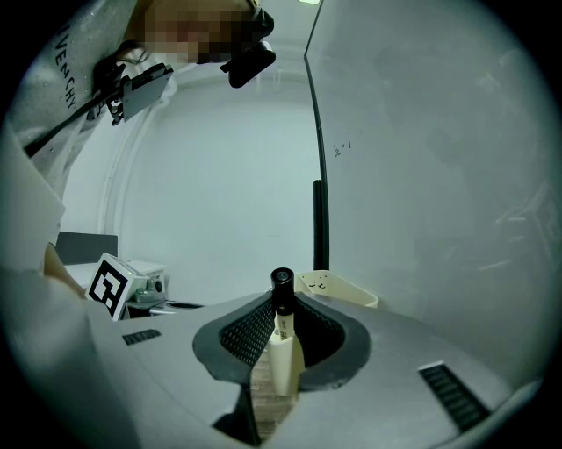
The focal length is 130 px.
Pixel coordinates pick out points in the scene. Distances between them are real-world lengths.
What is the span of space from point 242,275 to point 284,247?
1.757 feet

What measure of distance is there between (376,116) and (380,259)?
0.518ft

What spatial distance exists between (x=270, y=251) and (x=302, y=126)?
165.2cm

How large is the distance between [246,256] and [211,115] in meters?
1.975

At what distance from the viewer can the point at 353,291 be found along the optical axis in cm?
14.4

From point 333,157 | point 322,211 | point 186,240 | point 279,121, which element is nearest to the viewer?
point 333,157

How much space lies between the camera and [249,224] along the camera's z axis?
1.361m

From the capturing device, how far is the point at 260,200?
139.2 centimetres

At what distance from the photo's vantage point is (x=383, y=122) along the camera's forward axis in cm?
9.9

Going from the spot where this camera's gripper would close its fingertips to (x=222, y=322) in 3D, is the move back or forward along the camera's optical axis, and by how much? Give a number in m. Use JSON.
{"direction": "back", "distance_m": 0.047}

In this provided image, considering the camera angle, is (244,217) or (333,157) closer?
(333,157)

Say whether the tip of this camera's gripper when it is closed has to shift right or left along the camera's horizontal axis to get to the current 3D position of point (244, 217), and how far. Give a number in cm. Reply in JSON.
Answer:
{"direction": "left", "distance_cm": 37.5}

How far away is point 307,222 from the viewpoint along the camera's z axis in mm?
1421

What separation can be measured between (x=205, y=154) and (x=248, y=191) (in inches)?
29.76

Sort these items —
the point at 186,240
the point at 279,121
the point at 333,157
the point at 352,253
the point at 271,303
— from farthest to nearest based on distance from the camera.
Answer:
the point at 279,121 → the point at 186,240 → the point at 333,157 → the point at 352,253 → the point at 271,303

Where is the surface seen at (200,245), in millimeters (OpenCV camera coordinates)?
(-866, 227, 1297)

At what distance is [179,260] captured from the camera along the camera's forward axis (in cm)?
126.1

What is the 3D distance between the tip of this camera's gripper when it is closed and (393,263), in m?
0.112

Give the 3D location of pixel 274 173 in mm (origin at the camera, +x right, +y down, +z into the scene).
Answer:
(-75, -573, 1435)

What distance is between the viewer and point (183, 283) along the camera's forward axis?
1.246 metres

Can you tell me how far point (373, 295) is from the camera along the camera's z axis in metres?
0.114

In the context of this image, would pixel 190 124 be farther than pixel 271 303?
Yes

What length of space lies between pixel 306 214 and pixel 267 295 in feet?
4.479

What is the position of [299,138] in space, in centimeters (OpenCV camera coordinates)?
(23.8, -108.4, 151.3)

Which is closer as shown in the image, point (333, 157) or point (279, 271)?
point (279, 271)

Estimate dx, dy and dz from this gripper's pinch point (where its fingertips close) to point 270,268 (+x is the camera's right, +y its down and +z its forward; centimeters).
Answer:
(-10.9, 41.5, 124.0)

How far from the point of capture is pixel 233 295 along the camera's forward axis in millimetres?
1291
